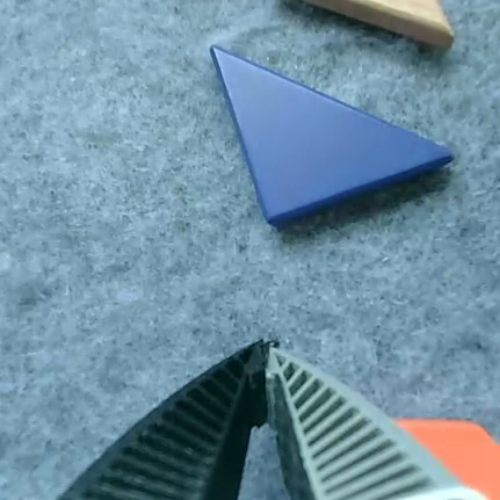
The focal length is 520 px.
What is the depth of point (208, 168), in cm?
13.7
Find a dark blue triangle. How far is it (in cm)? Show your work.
Location: (320, 142)
Endpoints: (277, 226), (333, 98)
Apparent span = sqrt((333 - 277)^2 + (226 - 98)^2) = 140 px
Physical span: about 3.3 cm
Depth = focal length * physical span / apparent span = 520 * 3.3 / 140 = 12.3 cm
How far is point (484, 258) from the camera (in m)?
0.127
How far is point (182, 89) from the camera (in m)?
0.139
